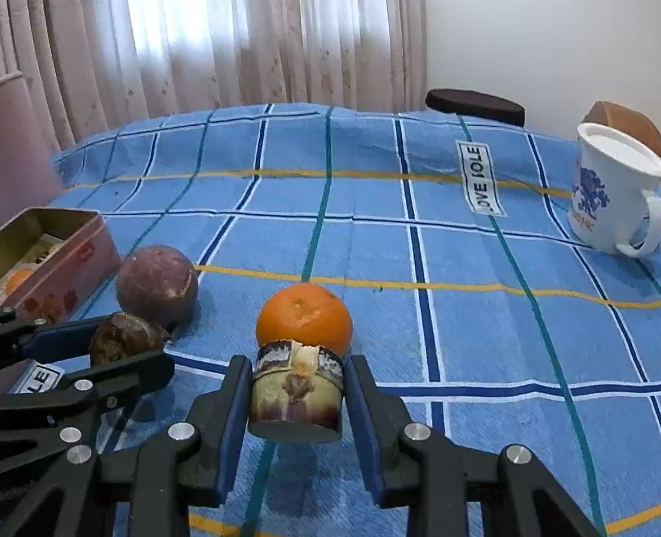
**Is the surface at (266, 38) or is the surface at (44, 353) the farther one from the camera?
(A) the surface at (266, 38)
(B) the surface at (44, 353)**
(A)

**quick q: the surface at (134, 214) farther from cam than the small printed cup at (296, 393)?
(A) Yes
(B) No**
(A)

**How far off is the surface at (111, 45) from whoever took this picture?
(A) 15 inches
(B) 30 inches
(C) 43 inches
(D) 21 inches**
(B)

